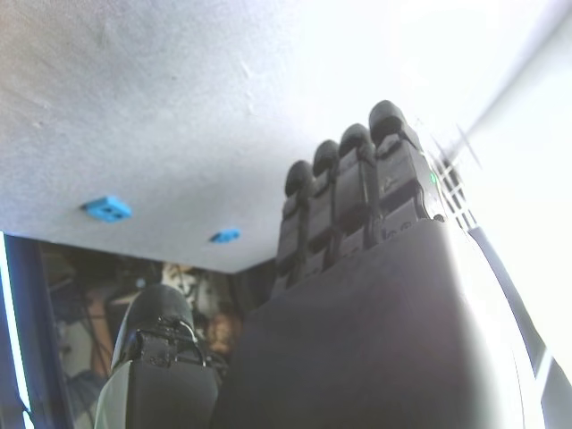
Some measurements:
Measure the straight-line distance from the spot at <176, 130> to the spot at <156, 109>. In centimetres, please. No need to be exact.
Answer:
3 cm
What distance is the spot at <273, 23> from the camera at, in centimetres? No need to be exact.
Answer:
19 cm
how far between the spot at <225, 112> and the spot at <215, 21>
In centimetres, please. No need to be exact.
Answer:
8 cm
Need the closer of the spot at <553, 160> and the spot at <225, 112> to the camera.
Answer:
the spot at <225, 112>
